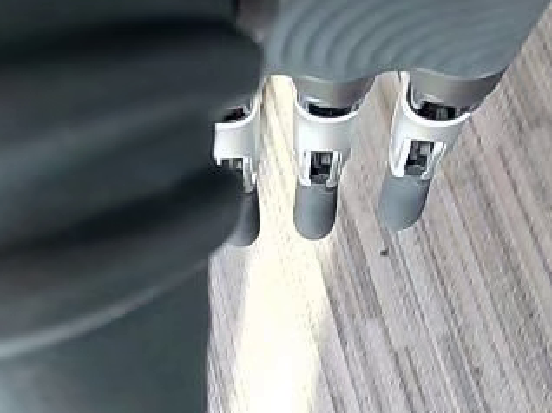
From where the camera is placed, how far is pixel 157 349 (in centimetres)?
6.0

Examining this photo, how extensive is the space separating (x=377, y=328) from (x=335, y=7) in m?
0.601

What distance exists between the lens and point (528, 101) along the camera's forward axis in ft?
1.952

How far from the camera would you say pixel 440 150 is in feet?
0.489

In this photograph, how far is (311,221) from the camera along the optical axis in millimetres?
183

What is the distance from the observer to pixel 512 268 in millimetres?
567

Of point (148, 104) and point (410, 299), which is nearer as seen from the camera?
point (148, 104)

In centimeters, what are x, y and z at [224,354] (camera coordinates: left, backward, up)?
(7.7, -77.1, -22.4)

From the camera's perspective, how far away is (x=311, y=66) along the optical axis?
3.63 inches

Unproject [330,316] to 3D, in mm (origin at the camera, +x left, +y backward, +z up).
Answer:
(-73, -680, -146)

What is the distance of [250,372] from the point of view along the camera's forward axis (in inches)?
29.10

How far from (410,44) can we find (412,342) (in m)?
0.571

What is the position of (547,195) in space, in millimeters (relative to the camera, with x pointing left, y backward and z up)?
(-288, -564, 10)

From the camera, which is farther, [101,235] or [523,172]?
[523,172]

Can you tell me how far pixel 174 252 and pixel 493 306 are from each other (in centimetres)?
57.8

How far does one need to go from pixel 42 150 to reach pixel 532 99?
2.075 feet

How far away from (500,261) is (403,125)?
19.37 inches

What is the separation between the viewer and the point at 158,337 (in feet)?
0.197

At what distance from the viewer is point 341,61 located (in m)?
0.092

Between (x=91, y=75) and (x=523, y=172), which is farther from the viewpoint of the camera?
(x=523, y=172)
